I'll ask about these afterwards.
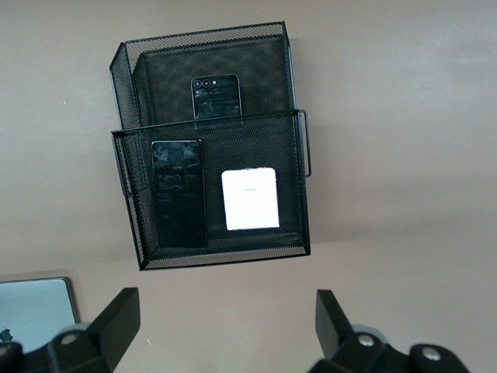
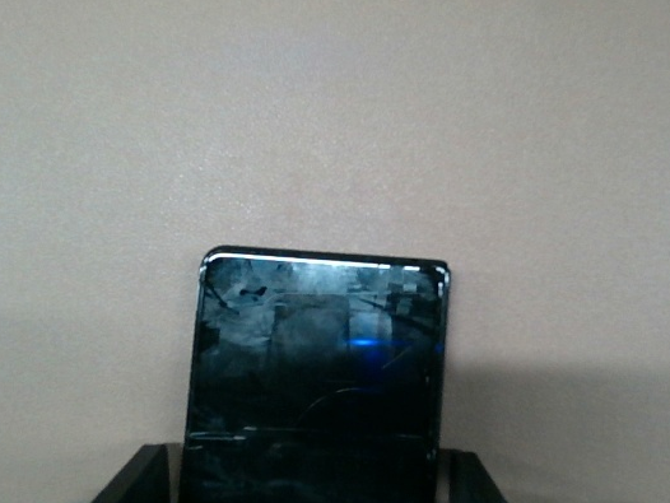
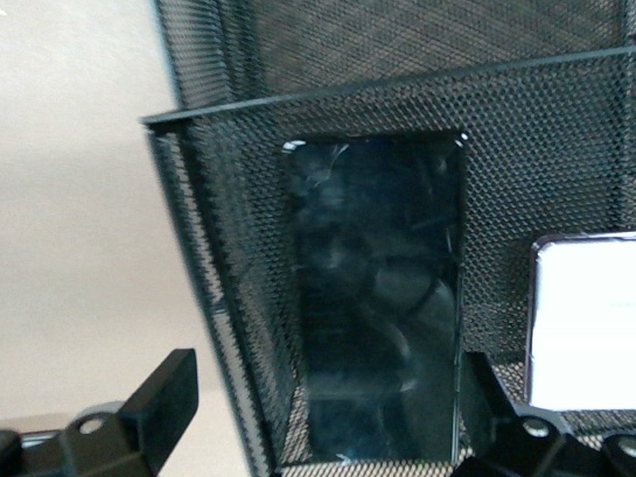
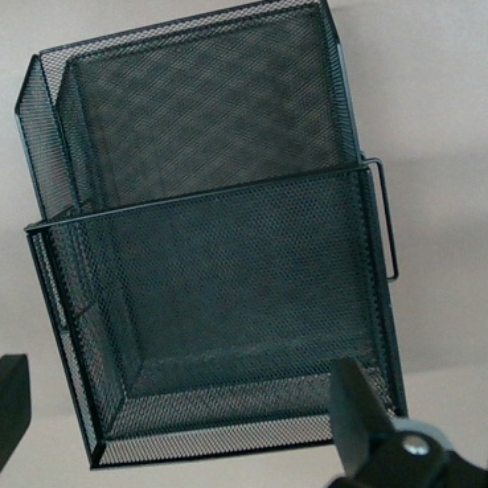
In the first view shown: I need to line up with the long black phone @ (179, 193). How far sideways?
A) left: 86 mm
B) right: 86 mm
A) left: 86 mm

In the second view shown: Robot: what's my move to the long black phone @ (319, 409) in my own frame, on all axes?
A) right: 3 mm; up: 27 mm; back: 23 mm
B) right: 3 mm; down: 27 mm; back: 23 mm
A) right: 3 mm; up: 27 mm; back: 23 mm

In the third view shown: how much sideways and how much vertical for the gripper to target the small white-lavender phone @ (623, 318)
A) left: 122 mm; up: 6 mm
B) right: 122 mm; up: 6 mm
B) right: 122 mm; up: 6 mm

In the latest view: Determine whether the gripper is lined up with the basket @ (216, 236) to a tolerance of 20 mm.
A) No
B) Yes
A) No

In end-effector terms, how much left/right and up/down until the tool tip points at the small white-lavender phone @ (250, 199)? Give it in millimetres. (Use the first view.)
right: 13 mm; up: 15 mm

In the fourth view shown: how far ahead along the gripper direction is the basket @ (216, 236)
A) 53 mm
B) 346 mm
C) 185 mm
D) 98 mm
B) 346 mm

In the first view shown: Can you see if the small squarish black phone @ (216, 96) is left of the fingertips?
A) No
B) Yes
B) Yes

